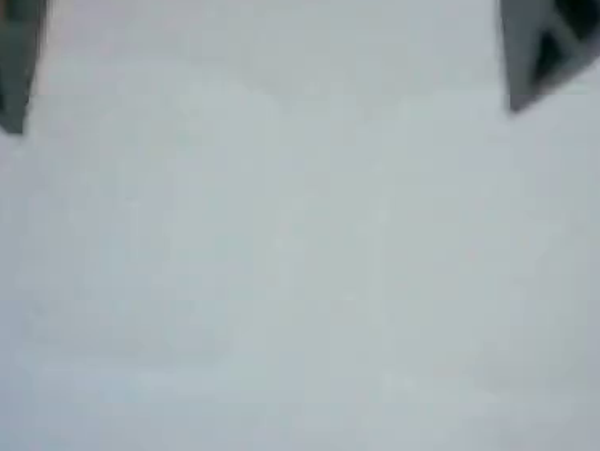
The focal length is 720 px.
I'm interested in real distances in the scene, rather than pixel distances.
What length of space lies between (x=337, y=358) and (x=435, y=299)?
0.138 ft

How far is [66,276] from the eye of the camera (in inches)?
10.43

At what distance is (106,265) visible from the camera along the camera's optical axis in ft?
0.87

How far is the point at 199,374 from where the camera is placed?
26.2cm

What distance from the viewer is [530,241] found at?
273 mm

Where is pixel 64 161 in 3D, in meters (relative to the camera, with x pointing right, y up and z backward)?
(-0.089, 0.024, -0.270)

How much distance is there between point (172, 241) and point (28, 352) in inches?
2.64

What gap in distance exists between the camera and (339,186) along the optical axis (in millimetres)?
273

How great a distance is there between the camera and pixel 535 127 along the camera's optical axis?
27.8 centimetres

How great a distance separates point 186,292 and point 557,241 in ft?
0.45

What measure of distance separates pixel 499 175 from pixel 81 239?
6.21 inches

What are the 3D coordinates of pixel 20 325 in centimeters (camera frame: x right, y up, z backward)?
(-10.4, -3.7, -26.2)

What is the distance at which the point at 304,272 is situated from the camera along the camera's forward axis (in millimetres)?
268

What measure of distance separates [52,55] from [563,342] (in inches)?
8.59

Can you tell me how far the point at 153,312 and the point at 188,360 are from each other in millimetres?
22

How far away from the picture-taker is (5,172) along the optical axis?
0.27 m

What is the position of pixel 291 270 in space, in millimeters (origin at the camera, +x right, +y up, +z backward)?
(-3, -17, -268)

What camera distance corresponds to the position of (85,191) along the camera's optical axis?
10.60 inches
